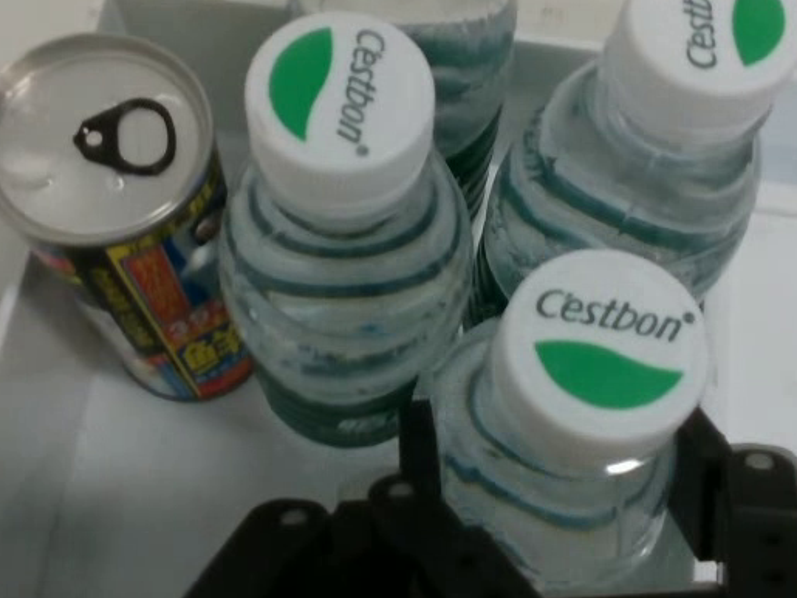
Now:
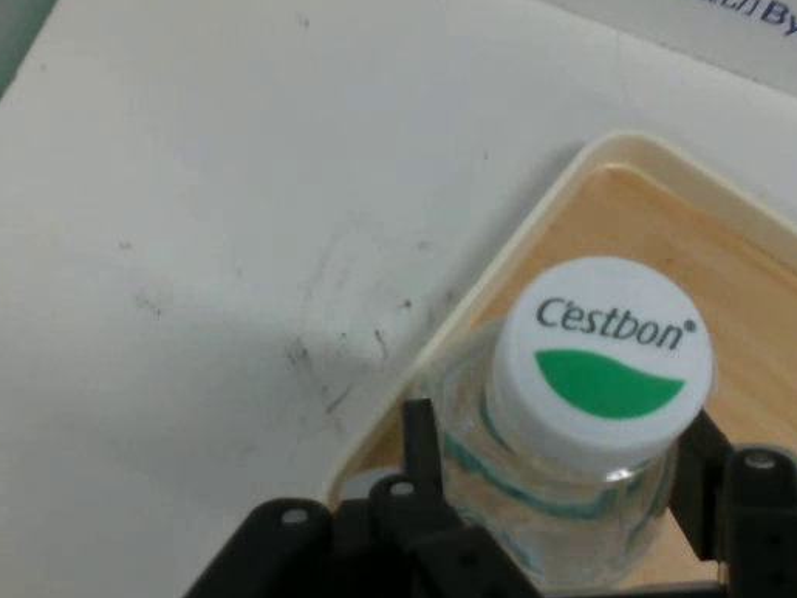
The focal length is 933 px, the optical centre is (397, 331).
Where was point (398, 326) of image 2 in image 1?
out of view
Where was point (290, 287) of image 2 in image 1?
out of view
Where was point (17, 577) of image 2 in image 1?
out of view
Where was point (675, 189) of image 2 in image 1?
out of view
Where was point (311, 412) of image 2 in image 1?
out of view
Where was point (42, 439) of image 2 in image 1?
out of view
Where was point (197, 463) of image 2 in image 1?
out of view
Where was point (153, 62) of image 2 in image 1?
out of view
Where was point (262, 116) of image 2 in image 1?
out of view
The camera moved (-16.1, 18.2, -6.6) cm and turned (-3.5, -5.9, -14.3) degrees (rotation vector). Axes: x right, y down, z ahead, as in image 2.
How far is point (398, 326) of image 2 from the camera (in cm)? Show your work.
Match in image 1: out of view, so can't triangulate
Depth ≈ 35.8 cm
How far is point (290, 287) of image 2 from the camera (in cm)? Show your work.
Match in image 1: out of view, so can't triangulate
Depth ≈ 36.2 cm
